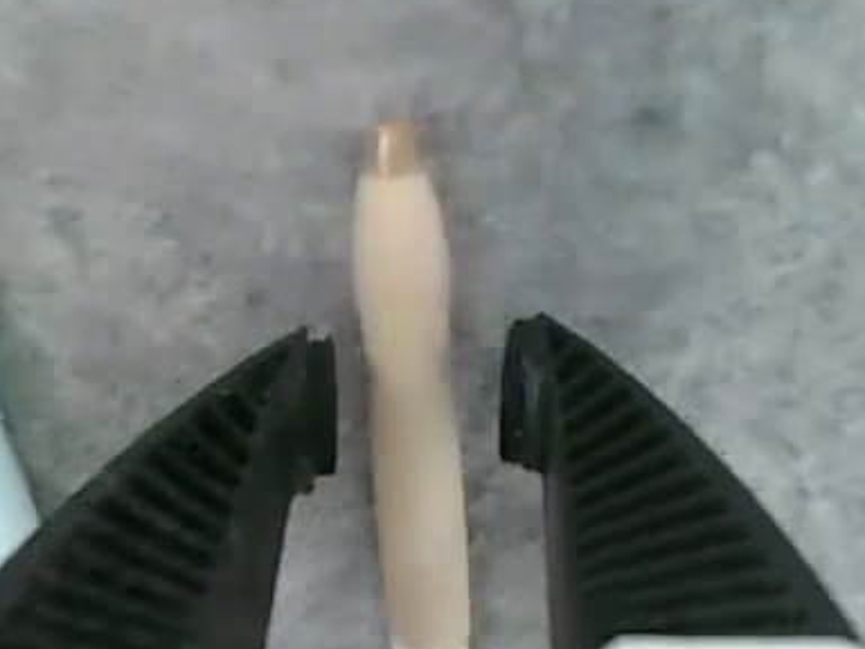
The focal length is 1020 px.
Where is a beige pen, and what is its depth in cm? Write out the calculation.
Pixel: (399, 244)
Opposite edges: (372, 454), (457, 449)
Span in the image = sqrt((457 - 372)^2 + (454 - 449)^2) = 85 px
Physical span ≈ 1.0 cm
Depth = focal length * physical span / span in the image = 1020 * 1.0 / 85 = 12.0 cm
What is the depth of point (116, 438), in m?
0.13
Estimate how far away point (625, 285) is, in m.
0.12
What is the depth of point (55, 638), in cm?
8.4
